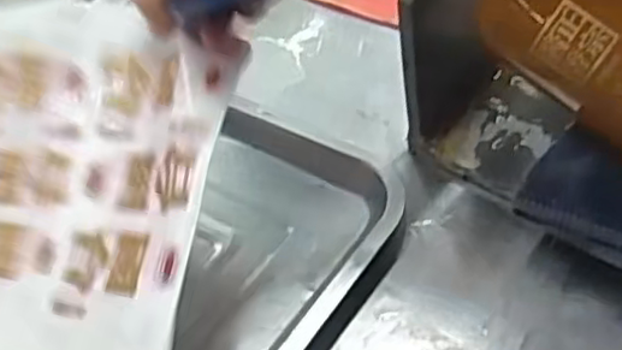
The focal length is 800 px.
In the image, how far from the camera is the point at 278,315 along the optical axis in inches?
17.27

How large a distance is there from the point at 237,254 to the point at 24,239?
0.12m

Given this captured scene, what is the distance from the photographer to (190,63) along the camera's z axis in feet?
1.34

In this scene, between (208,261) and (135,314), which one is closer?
(135,314)

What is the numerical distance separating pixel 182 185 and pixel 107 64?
0.327 feet

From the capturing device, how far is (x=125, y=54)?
1.446 ft

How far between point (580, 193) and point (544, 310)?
2.60 inches

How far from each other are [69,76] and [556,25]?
0.866ft

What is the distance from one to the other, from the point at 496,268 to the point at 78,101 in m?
0.25

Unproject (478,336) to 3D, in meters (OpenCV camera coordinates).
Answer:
(0.089, 0.085, 0.415)

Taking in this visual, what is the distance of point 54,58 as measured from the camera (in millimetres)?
462

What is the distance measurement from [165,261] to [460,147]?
20.5cm

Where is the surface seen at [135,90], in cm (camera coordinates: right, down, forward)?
(-9.4, -4.5, 44.0)

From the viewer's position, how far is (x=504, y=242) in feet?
1.48

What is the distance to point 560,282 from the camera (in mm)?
429

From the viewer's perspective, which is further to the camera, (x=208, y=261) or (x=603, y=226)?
(x=208, y=261)

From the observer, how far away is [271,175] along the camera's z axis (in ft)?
1.68

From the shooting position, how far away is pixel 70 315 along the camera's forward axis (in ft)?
1.36

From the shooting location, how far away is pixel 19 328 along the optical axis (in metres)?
0.43

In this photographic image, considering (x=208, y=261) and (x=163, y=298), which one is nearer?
(x=163, y=298)

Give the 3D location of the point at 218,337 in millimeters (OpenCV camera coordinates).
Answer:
(-52, 92, 452)
